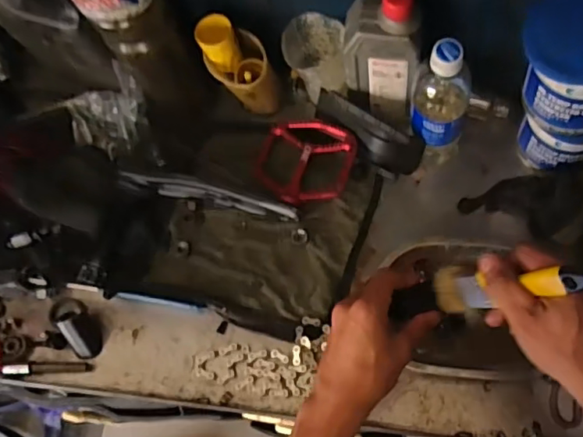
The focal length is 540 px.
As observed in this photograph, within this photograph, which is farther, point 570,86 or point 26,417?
point 26,417

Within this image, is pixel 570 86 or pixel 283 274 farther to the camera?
pixel 283 274

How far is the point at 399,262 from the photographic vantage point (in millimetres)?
581

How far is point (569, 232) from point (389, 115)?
252 millimetres

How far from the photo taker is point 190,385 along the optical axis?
59.6cm

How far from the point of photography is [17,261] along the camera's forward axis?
683 millimetres

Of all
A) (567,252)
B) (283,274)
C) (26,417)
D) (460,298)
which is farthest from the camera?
(26,417)

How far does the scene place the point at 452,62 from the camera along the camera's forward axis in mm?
516

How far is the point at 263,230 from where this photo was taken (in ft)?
2.159

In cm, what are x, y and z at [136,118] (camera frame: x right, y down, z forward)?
(-16.9, -11.0, 69.5)

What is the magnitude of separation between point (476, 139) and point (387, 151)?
119 mm

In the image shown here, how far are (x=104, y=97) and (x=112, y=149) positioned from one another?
6.0 centimetres

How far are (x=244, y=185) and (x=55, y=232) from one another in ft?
0.710

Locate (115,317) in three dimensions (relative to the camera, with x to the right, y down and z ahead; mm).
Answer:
(-192, 116, 653)

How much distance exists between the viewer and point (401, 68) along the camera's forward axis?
57.8 centimetres

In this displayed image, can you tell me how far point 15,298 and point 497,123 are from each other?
0.602 m

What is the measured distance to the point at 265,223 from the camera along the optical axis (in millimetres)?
661

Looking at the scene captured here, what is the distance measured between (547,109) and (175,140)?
1.386 ft

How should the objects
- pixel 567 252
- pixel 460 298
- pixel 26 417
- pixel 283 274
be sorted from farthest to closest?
1. pixel 26 417
2. pixel 283 274
3. pixel 567 252
4. pixel 460 298

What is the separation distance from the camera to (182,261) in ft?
2.117

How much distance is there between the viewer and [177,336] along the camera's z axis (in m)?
0.621

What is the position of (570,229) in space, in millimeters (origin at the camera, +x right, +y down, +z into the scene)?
(301, 10, 537)

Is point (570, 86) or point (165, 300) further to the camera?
point (165, 300)
